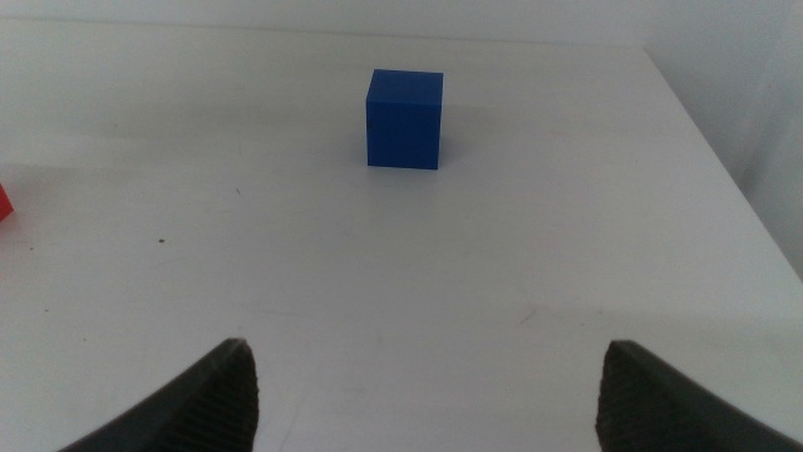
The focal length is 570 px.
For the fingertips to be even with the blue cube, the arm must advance 299 mm.
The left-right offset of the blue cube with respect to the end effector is 5 mm to the left.
